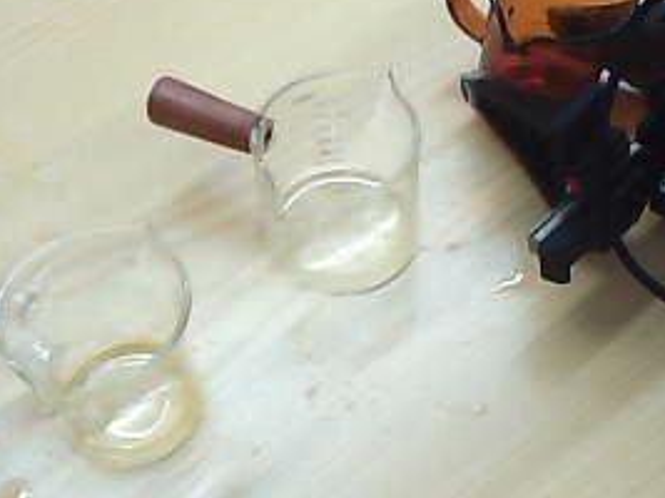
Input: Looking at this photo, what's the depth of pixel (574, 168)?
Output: 39.1 cm
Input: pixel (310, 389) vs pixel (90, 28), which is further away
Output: pixel (90, 28)
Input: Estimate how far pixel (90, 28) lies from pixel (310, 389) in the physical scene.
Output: 21.4 cm
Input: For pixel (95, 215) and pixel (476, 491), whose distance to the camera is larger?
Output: pixel (95, 215)
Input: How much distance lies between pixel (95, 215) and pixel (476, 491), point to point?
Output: 18.9 cm
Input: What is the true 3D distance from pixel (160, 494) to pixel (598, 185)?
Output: 18.3 cm
